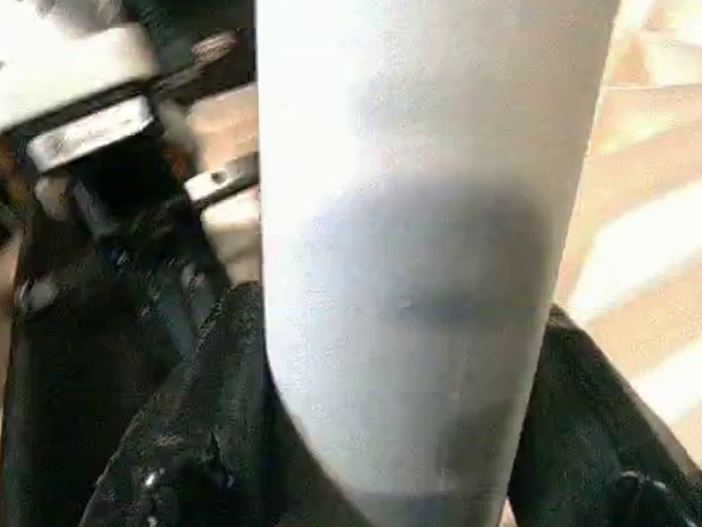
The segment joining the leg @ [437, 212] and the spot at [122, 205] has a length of 18 cm.
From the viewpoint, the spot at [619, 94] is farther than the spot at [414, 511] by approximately 29 cm.
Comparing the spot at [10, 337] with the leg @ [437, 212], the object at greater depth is the spot at [10, 337].
